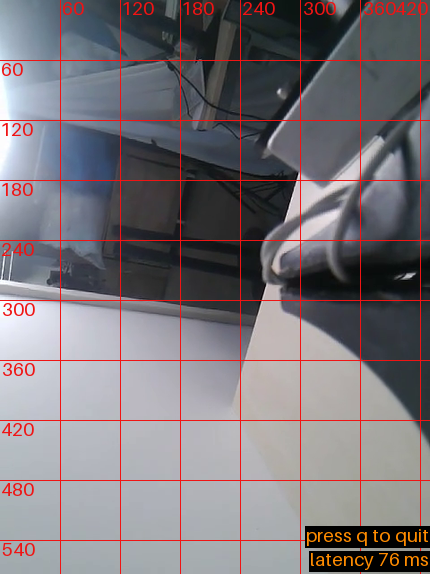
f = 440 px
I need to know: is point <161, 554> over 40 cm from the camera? Yes
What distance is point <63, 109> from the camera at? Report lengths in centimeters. 206.1
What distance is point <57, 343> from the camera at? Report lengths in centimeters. 107.1
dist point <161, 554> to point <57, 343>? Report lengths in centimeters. 61.5
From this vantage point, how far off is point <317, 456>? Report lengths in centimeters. 67.9
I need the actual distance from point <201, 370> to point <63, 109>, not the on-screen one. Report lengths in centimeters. 153.1
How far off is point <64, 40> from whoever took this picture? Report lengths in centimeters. 209.9
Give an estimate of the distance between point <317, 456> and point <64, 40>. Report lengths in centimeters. 216.4
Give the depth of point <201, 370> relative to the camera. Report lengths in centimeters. 112.5
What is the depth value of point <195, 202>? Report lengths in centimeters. 410.5
